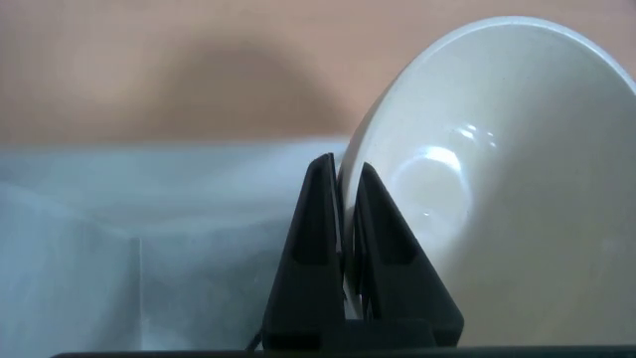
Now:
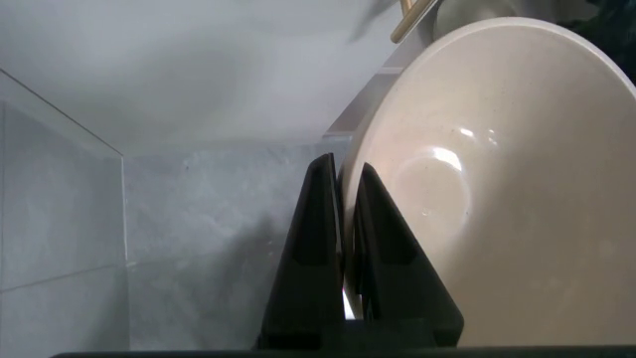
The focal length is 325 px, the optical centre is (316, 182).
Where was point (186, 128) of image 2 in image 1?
[196, 222]
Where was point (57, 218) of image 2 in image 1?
[100, 297]
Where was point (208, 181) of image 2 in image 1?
[209, 249]
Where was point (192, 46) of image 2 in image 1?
[208, 200]
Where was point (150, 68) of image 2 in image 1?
[180, 208]
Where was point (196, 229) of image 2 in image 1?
[198, 290]
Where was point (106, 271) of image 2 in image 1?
[127, 331]
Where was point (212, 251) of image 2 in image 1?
[211, 308]
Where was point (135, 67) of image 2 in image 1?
[170, 209]
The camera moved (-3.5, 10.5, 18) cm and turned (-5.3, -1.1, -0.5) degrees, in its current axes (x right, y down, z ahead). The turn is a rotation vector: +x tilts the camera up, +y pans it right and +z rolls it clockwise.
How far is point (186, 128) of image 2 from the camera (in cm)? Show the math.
In image 1: (196, 222)
Lens distortion: small
With the camera's turn undone = (196, 222) rotated by (5.3, 1.1, 0.5) degrees = (204, 191)
Disparity in y = 191 - 128 = 63 px
Pixels from centre = 191 - 182 = 9 px
Depth = (focal length * move down - pixels from centre * move ahead) / disparity = (325 * 10.5 - 9 * 18) / 63 = (3412.5 - 162) / 63 = 3250.5 / 63 = 51.6 cm
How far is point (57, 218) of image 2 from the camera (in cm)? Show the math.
In image 1: (100, 297)
Lens distortion: small
With the camera's turn undone = (100, 297) rotated by (5.3, 1.1, 0.5) degrees = (114, 261)
Disparity in x = 114 - 57 = 57 px
Pixels from centre = 114 - 316 = -202 px
Depth = (focal length * move right - pixels from centre * move ahead) / disparity = (325 * (-3.5) - (-202) * 18) / 57 = (-1137.5 - (-3636)) / 57 = 2498.5 / 57 = 43.8 cm
